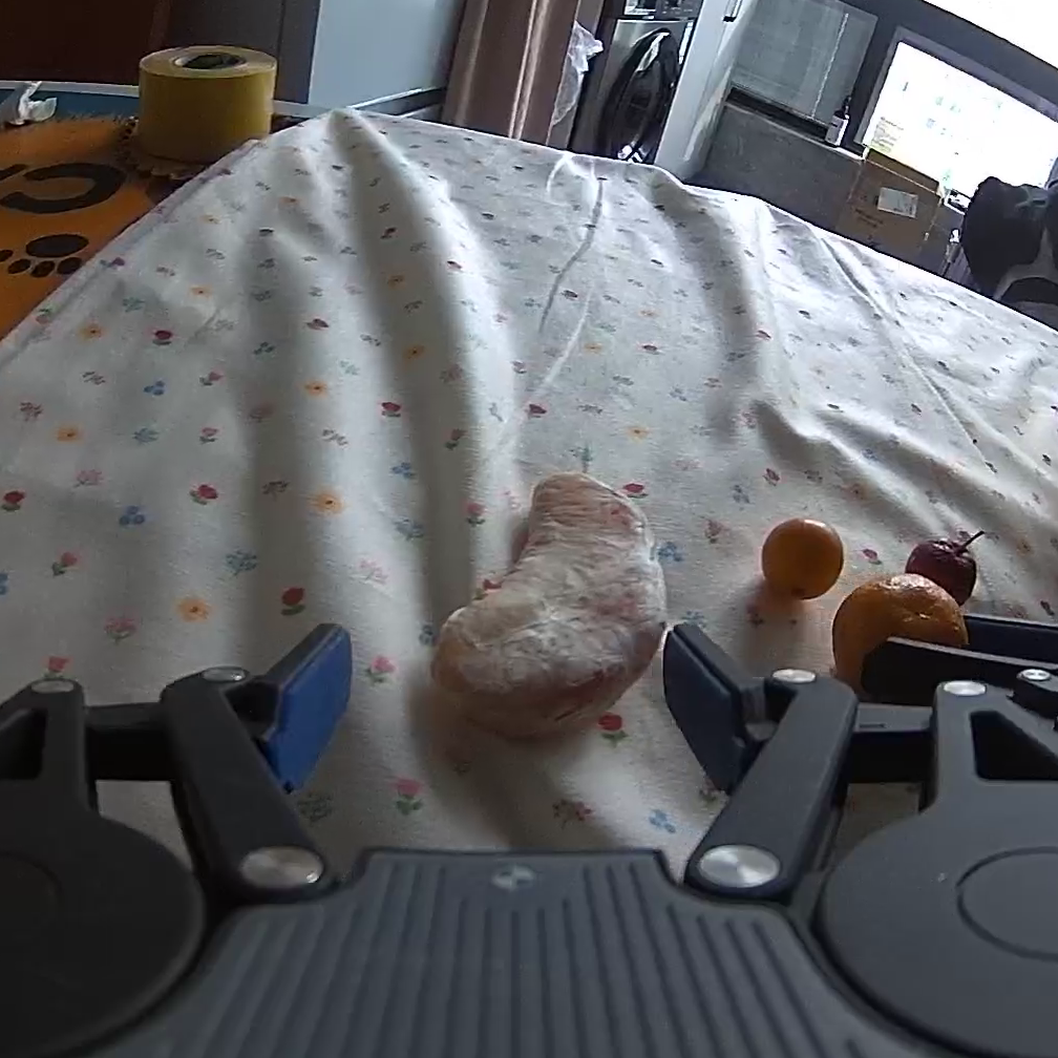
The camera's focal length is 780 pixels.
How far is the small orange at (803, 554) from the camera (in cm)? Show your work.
Real size ≈ 2.3 cm
Edge pixels: (792, 594), (813, 519)
Size in the image = √((813 − 792)² + (594 − 519)²) = 78 px
Depth = focal length × real size / size in the image = 780 × 2.3 / 78 = 23.0 cm
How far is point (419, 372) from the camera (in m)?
0.26
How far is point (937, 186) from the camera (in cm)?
217.0
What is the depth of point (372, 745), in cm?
16.1
